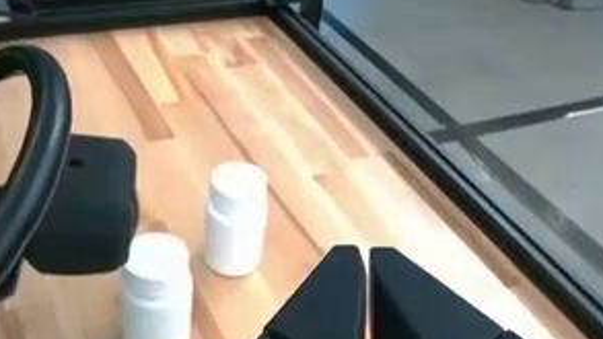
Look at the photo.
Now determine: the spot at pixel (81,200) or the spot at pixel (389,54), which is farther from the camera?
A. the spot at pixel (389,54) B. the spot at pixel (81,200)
A
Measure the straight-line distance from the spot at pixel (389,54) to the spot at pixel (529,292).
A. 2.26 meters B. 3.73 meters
A
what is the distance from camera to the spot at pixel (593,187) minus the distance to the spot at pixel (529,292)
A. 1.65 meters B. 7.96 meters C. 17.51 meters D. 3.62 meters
A
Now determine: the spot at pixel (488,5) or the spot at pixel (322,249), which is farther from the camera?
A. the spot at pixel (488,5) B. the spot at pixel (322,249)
A
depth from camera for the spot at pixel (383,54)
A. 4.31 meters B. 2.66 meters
B
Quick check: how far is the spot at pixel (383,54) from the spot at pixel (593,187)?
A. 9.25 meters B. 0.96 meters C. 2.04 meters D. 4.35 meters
B
